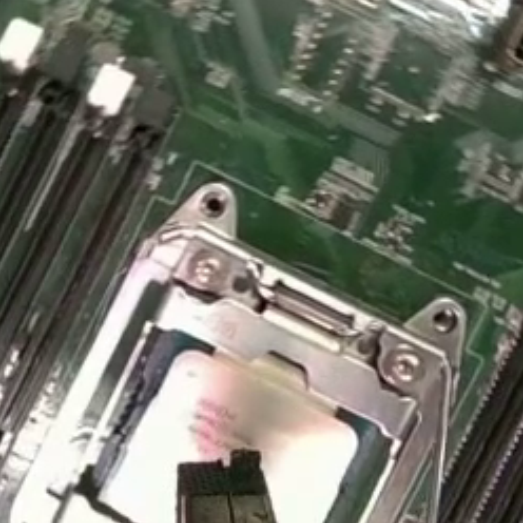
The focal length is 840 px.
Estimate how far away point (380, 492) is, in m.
0.179
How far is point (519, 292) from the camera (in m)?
0.181
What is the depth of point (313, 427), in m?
0.175
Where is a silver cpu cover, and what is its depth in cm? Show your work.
Location: (224, 355)
Edges: (86, 356), (406, 509)
Apparent span = √((406 - 86)² + (509 - 356)²) = 355 px
True span ≈ 7.6 cm
Depth = focal length · true span / apparent span = 840 · 7.6 / 355 = 18.0 cm
